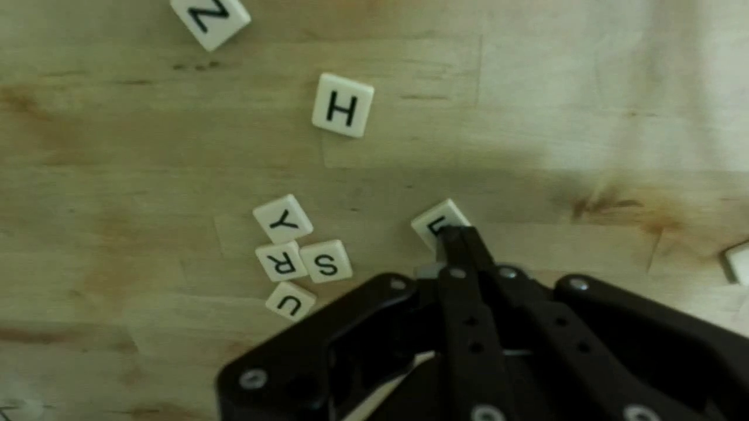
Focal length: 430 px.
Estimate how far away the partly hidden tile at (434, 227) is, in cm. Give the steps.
Real span ≈ 2.0 cm
Edge pixels: (420, 238), (459, 209)
Span in the image = √((459 − 420)² + (238 − 209)²) = 49 px
Distance = focal length × real span / span in the image = 430 × 2.0 / 49 = 17.6 cm
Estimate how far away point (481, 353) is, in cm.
8.6
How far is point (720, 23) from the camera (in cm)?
12.8
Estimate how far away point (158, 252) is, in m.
0.20
